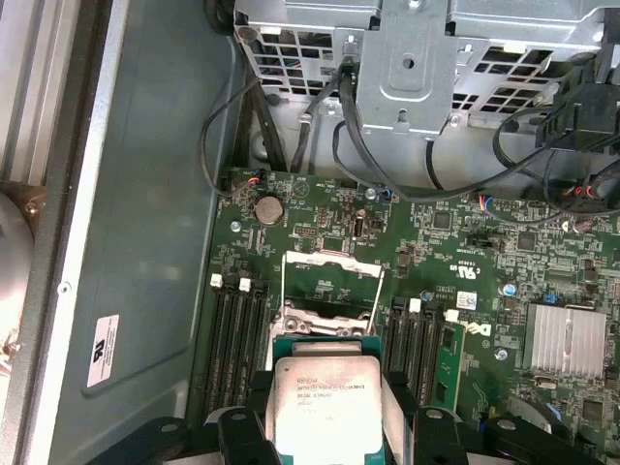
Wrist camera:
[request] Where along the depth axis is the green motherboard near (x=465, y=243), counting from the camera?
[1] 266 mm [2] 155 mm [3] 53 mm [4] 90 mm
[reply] 1
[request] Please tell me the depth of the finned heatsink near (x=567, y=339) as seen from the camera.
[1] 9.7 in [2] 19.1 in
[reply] 1
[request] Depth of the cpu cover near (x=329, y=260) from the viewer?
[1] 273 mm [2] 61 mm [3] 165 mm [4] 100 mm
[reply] 1
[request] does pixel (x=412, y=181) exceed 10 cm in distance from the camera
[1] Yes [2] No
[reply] 1
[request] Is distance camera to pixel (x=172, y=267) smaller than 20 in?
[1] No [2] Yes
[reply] 2
